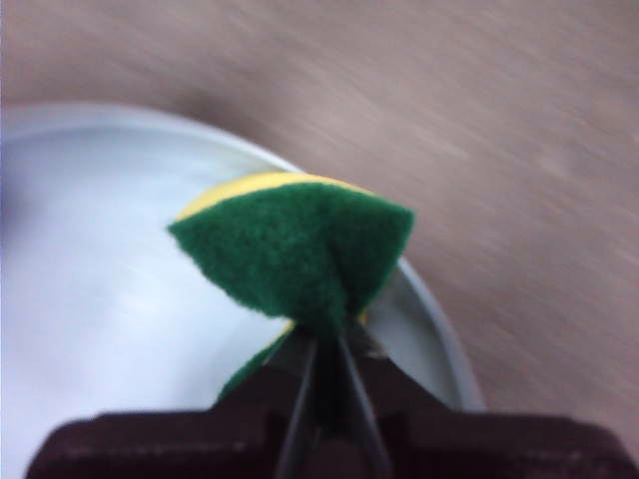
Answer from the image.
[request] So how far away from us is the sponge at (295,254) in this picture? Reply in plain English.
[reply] The sponge at (295,254) lies at roughly 113mm from the camera.
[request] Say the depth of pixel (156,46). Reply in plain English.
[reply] Relative to the camera, pixel (156,46) sits at a depth of 343mm.
